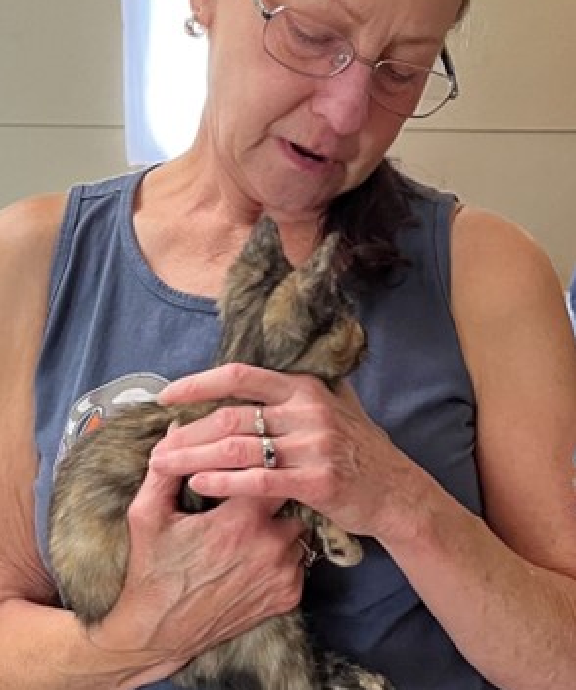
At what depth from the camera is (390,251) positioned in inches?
36.6

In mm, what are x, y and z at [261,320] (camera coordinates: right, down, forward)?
(-17, -16, 826)

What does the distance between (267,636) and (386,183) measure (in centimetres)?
34

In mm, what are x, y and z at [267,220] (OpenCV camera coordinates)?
(-14, -85, 877)

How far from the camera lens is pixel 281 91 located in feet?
2.92

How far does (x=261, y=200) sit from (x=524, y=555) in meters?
0.32

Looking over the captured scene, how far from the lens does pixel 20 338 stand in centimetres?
97

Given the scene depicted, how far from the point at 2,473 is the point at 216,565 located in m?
0.25

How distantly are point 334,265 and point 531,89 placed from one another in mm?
5648

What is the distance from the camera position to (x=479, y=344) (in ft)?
3.08

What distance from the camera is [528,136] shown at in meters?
6.28

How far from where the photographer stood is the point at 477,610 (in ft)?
2.74

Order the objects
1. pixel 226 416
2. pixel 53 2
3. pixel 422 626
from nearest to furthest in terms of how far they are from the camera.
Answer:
pixel 226 416 → pixel 422 626 → pixel 53 2

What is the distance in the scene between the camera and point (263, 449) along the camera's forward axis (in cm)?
73

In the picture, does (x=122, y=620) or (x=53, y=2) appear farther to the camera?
(x=53, y=2)

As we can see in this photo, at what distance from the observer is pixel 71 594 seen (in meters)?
0.88

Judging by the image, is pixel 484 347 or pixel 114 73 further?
pixel 114 73

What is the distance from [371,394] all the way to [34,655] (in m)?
0.30

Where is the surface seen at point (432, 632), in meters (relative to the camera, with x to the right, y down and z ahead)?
(0.10, 0.20, 0.91)

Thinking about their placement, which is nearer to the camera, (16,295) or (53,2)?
(16,295)

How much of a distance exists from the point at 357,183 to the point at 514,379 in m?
0.18

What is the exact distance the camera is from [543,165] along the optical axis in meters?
6.29

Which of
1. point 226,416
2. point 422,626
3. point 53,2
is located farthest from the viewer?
point 53,2
